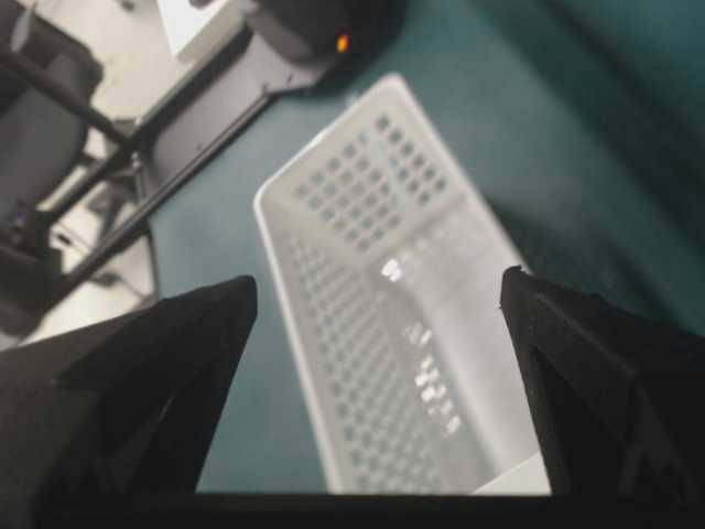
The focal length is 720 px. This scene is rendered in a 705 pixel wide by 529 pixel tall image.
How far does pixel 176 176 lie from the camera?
2.761 ft

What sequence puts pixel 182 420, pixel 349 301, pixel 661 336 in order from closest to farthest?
pixel 661 336 → pixel 182 420 → pixel 349 301

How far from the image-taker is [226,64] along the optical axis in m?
0.916

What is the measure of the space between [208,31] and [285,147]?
0.566 m

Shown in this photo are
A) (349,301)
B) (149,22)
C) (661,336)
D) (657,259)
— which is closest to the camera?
(661,336)

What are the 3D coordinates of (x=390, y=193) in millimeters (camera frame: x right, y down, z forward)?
(32, -62, 546)

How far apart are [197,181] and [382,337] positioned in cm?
38.4

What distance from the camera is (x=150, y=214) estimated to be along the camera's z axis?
85.8 centimetres

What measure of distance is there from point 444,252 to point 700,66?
8.44 inches

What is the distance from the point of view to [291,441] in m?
0.552

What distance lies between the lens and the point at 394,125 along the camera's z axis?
1.659ft

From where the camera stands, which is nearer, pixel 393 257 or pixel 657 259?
pixel 657 259

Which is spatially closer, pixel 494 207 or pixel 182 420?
pixel 182 420

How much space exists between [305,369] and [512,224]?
204 millimetres

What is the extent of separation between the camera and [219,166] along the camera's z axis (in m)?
0.801

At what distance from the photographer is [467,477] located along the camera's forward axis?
44.5cm

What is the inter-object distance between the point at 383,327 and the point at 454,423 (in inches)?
3.90

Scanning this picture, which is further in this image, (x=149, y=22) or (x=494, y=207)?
(x=149, y=22)

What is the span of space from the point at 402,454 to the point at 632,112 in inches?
11.21

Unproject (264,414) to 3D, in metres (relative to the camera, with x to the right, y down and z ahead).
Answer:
(-0.068, 0.114, 0.582)

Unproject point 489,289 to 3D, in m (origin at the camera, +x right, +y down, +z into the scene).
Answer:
(0.099, 0.010, 0.499)

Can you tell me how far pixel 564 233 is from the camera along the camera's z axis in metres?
0.489

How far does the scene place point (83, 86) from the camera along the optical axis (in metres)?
2.483
